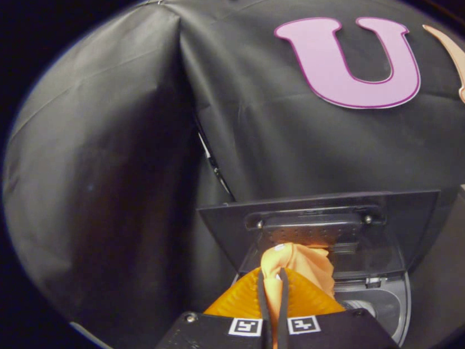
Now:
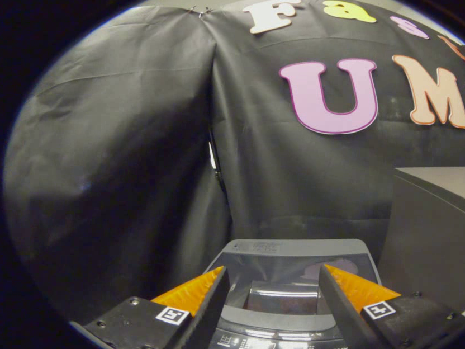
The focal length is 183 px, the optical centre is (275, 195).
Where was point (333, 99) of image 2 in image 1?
[360, 63]
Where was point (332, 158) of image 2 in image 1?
[364, 140]
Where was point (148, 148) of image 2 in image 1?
[121, 175]
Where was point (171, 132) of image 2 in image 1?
[144, 141]
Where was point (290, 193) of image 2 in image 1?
[313, 185]
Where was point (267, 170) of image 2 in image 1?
[281, 160]
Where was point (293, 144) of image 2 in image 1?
[310, 124]
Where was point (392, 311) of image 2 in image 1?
on the gripper
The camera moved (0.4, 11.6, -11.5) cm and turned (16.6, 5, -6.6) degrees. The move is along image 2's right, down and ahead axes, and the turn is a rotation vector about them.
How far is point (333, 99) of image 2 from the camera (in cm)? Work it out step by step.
Same point in image 1: (360, 63)
Lens distortion: too large to triangulate
Depth ≈ 43.8 cm
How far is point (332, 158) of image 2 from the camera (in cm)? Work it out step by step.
Same point in image 1: (364, 140)
Lens distortion: too large to triangulate
Depth ≈ 50.2 cm
